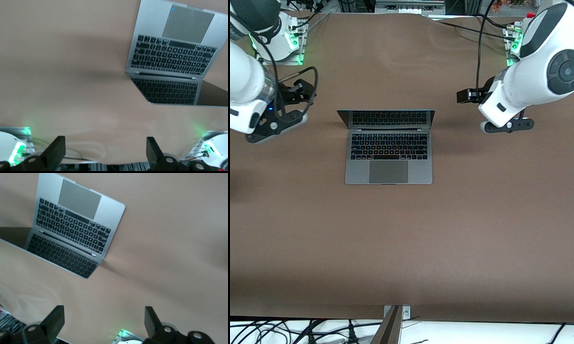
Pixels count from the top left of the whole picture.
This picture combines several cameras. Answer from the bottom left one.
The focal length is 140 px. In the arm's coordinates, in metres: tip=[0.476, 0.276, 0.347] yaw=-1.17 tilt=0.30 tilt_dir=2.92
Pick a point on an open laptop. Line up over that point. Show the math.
Open laptop: pixel (71, 227)
Spot straight below the gripper: (128, 241)
Gap right in the picture: about -0.206 m
Gap up in the picture: about 0.049 m
Picture right, in the arm's axes = (cos(yaw), sin(yaw)) = (cos(-1.17), sin(-1.17)) = (0.390, -0.921)
Picture up, in the arm's axes = (-sin(yaw), cos(yaw)) = (0.921, 0.390)
Move = gap right * picture right + gap up * picture up = -0.206 * (0.390, -0.921) + 0.049 * (0.921, 0.390) = (-0.035, 0.209) m
Goal = tip + move = (0.476, 0.276) + (-0.035, 0.209) = (0.441, 0.485) m
Length of the move = sqrt((-0.035)^2 + 0.209^2) = 0.212 m
Lined up to begin with (within 0.02 m)? 0.212 >= 0.02, so no
